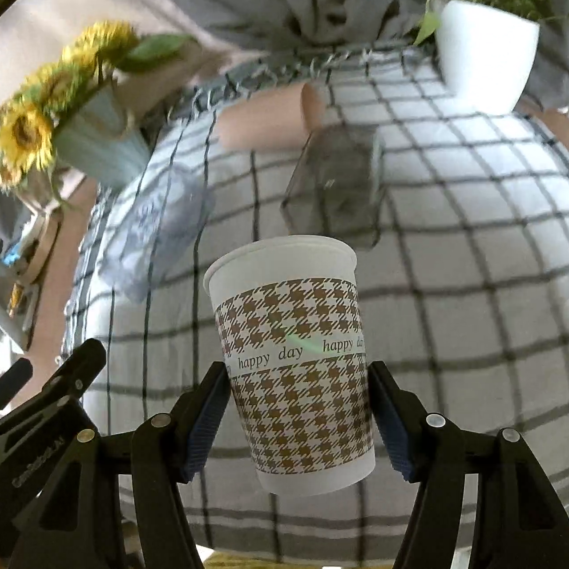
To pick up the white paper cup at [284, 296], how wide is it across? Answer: 5.2 cm
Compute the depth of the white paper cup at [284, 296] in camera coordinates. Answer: 9.2 cm
